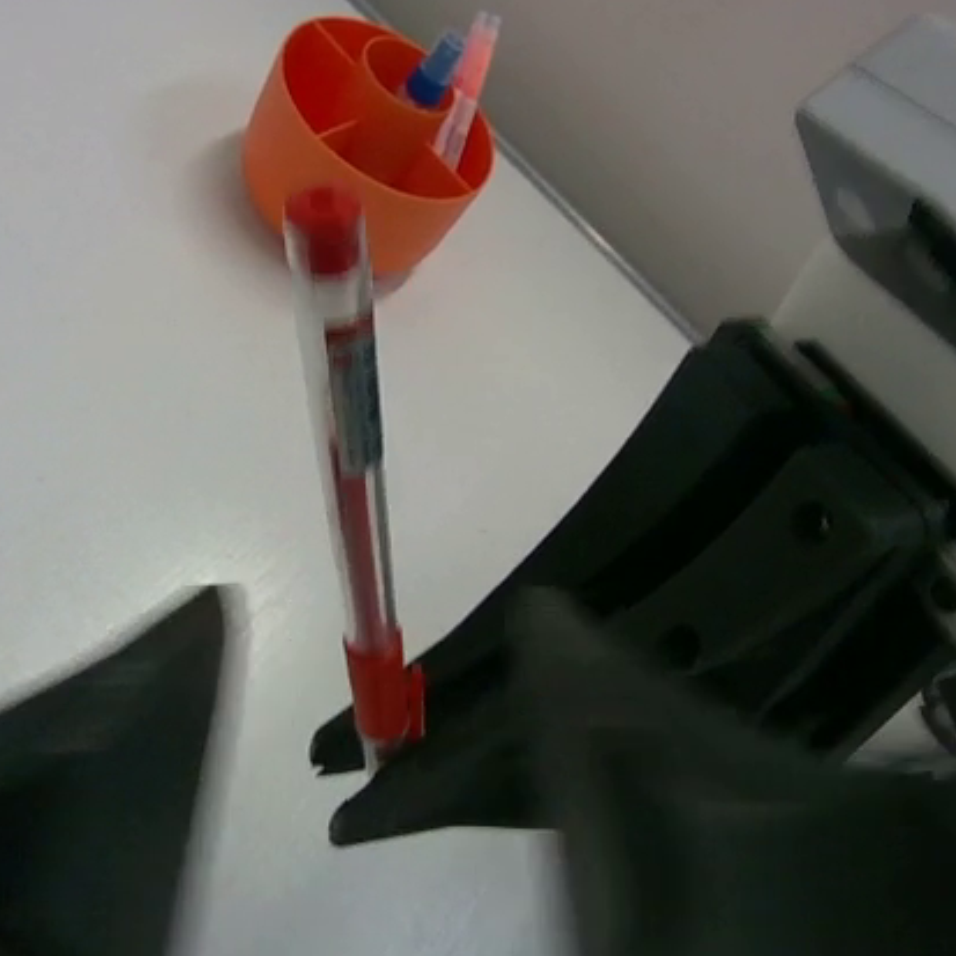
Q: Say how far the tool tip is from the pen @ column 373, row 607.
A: 0.2cm
